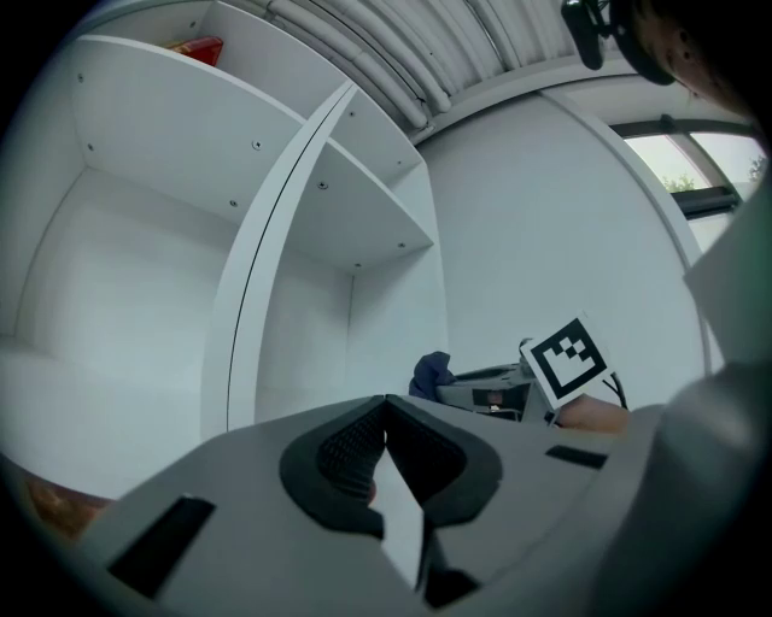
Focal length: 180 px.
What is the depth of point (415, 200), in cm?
41.6
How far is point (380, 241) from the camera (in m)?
0.343
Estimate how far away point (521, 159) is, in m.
0.578
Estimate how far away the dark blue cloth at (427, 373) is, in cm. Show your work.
True span ~ 5.2 cm
Edges: (414, 369), (452, 381)
Span in the image = sqrt((452 - 414)**2 + (381 - 369)**2) = 40 px
Distance from the camera = focal length * true span / span in the image = 180 * 5.2 / 40 = 23.4 cm
